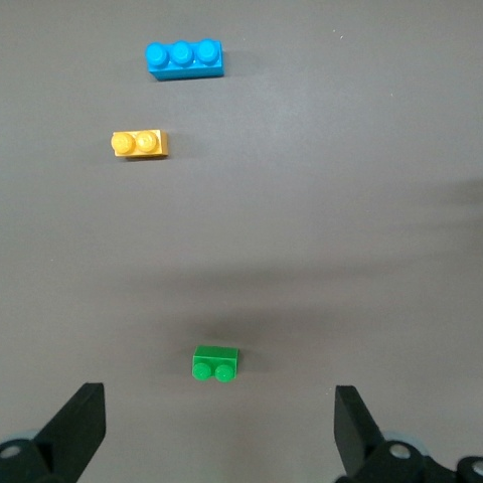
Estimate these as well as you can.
> To close the sideways distance to the blue three-stud brick at <181, 59>, should the arm shift right or left as seen by the wrist camera?
left
> In a copy of this image mirrored left-to-right, is the green brick at <213, 361> to the left or right of the yellow block at <128, 143>?
left
> If the image is cropped to the columns between its left edge and the yellow block at <128, 143>'s center, is the green brick at <213, 361>'s center inside the crop?
no
